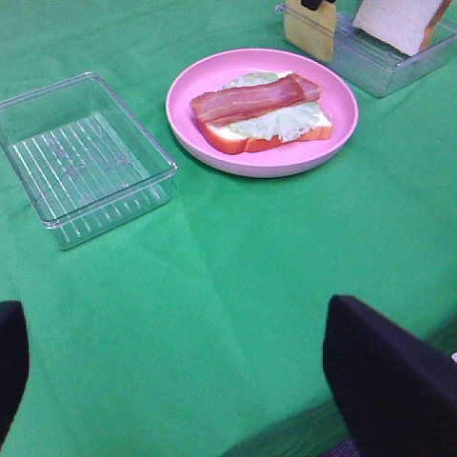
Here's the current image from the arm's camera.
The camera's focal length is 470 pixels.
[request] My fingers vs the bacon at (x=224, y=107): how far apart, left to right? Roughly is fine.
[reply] 6 cm to the right, approximately.
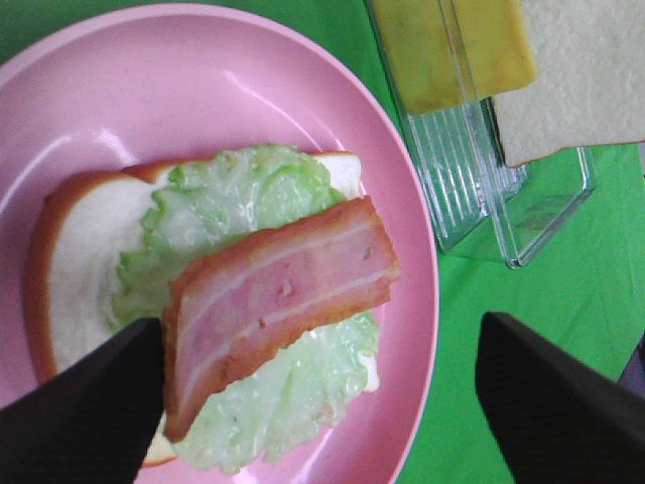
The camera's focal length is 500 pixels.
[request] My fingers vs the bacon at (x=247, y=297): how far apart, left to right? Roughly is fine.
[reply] 2 cm to the left, approximately.
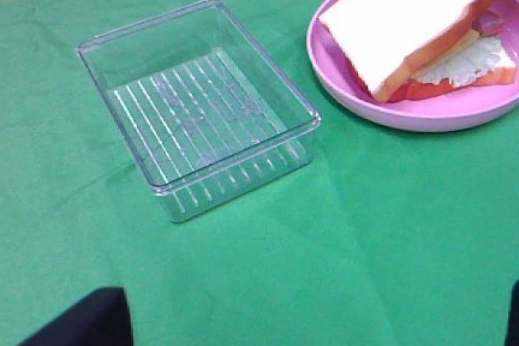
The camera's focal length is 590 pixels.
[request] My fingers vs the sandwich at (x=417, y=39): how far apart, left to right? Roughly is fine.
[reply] 8 cm to the right, approximately.
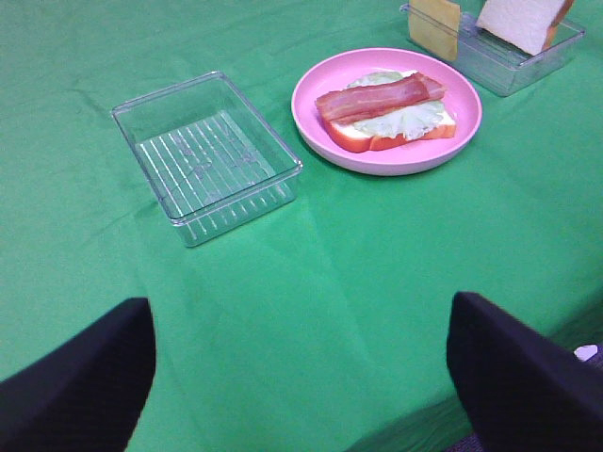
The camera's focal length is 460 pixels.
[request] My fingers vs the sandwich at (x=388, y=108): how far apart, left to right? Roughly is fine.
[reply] 10 cm to the right, approximately.
